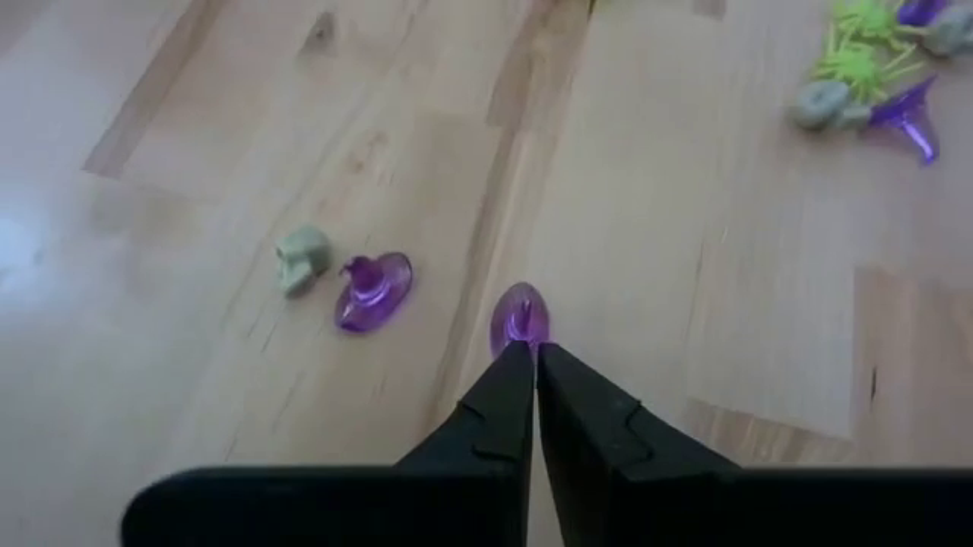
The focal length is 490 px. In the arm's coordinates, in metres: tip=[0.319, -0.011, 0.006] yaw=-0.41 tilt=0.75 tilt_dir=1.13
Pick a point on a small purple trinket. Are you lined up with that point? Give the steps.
Small purple trinket: pixel (519, 318)
Spot straight below the gripper: (530, 376)
Error right in the image ≈ -0.002 m
Error up in the image ≈ 0.014 m
Image right, in the arm's axes = (cos(yaw), sin(yaw)) = (cos(-0.41), sin(-0.41)) = (0.917, -0.399)
Image up, in the arm's axes = (-sin(yaw), cos(yaw)) = (0.399, 0.917)
Move = error right * image right + error up * image up = -0.002 * (0.917, -0.399) + 0.014 * (0.399, 0.917) = (0.004, 0.014) m
New position = tip + move = (0.319, -0.011) + (0.004, 0.014) = (0.323, 0.003) m
Distance to move = sqrt(0.004^2 + 0.014^2) = 0.015 m
Lined up (within 0.02 m)? 0.015 < 0.02, so yes
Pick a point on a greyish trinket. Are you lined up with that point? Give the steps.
Greyish trinket: pixel (304, 260)
Spot straight below the gripper: (530, 376)
Error right in the image ≈ -0.056 m
Error up in the image ≈ 0.027 m
Image right, in the arm's axes = (cos(yaw), sin(yaw)) = (cos(-0.41), sin(-0.41)) = (0.917, -0.399)
Image up, in the arm's axes = (-sin(yaw), cos(yaw)) = (0.399, 0.917)
Move = error right * image right + error up * image up = -0.056 * (0.917, -0.399) + 0.027 * (0.399, 0.917) = (-0.041, 0.047) m
New position = tip + move = (0.319, -0.011) + (-0.041, 0.047) = (0.278, 0.036) m
Distance to move = sqrt((-0.041)^2 + 0.047^2) = 0.062 m
Lined up (within 0.02 m)? 0.062 >= 0.02, so no
